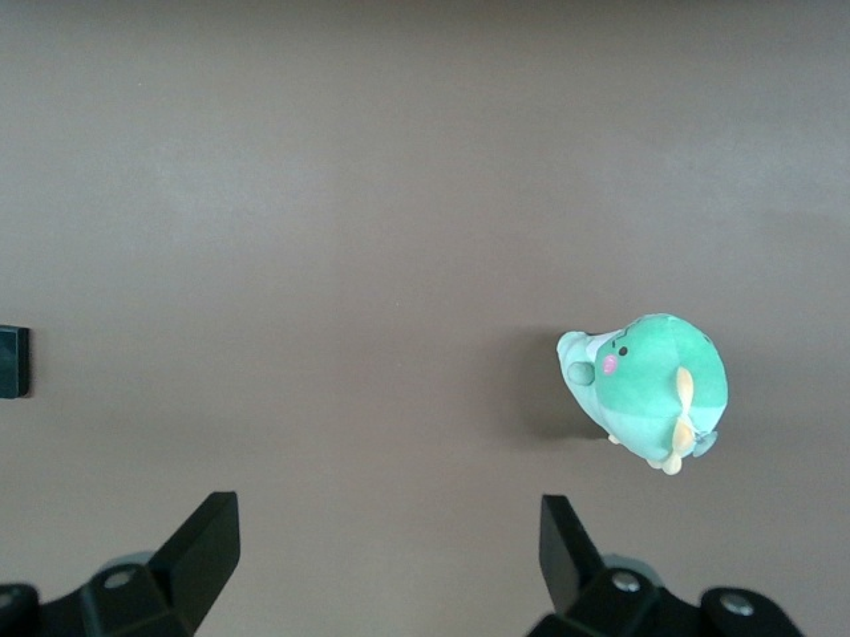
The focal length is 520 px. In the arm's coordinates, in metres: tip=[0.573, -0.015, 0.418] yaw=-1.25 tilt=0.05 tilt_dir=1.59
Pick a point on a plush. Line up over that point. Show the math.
Plush: pixel (647, 378)
Going straight down, the gripper lands at: (431, 335)
Offset right in the image: about 0.176 m
Offset up in the image: about -0.013 m
Image right, in the arm's axes = (cos(yaw), sin(yaw)) = (cos(-1.25), sin(-1.25)) = (0.315, -0.949)
Image up, in the arm's axes = (-sin(yaw), cos(yaw)) = (0.949, 0.315)
Move = offset right * image right + offset up * image up = 0.176 * (0.315, -0.949) + (-0.013) * (0.949, 0.315) = (0.043, -0.171) m
Goal = tip + move = (0.573, -0.015) + (0.043, -0.171) = (0.616, -0.186) m
Distance to move = sqrt(0.043^2 + (-0.171)^2) = 0.176 m
Lined up before the move (within 0.02 m)? 0.176 >= 0.02, so no
